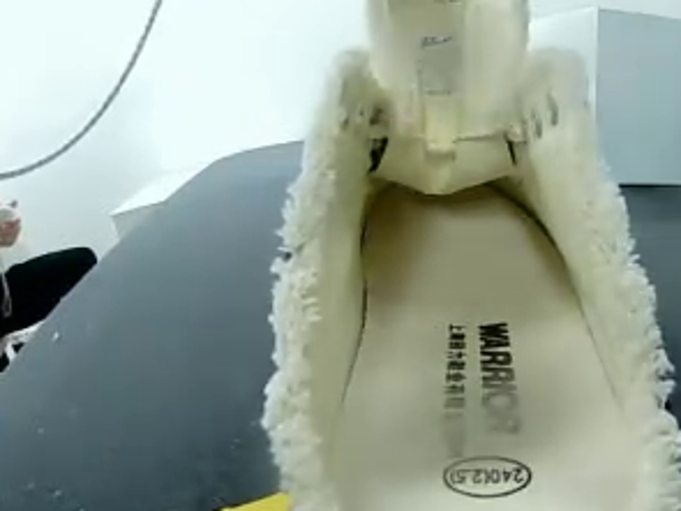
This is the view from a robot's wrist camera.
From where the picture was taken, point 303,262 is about 10.0 cm away.
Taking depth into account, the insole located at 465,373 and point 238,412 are 8.0 cm apart.
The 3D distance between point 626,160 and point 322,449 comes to 34.9 cm.
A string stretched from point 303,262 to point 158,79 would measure 158.2 cm.
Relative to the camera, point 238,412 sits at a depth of 15.7 cm.
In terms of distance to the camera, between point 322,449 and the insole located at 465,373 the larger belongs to the insole located at 465,373.
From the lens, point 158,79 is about 144.0 cm away.
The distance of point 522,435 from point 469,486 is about 1.9 cm.
